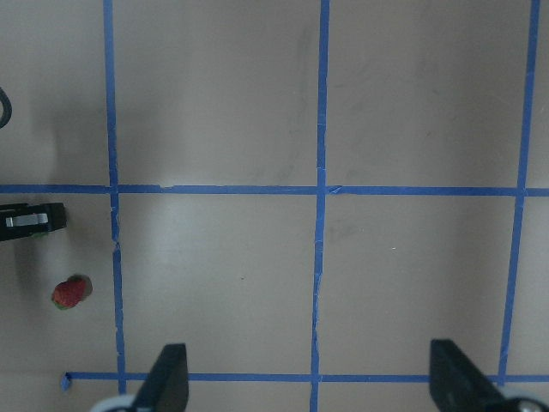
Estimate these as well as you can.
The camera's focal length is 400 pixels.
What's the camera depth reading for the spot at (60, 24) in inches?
about 17.6 inches
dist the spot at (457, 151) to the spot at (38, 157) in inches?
about 19.4 inches
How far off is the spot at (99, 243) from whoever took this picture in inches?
about 18.9 inches
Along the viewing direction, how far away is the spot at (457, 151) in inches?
about 18.3 inches
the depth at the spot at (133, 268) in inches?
about 19.0 inches
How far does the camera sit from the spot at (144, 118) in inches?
about 18.2 inches
